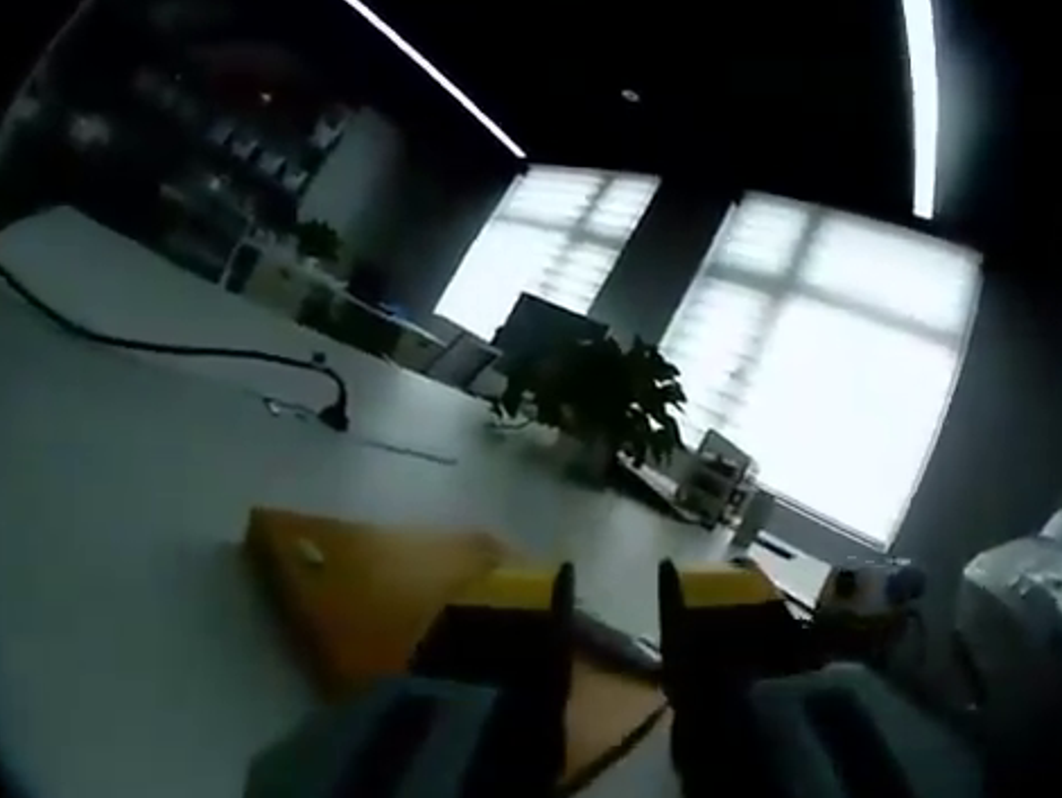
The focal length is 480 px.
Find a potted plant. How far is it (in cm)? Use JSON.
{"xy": [611, 399], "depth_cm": 116.8}
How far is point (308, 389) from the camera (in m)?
0.587
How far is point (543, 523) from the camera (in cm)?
63.0
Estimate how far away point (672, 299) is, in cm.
330.7
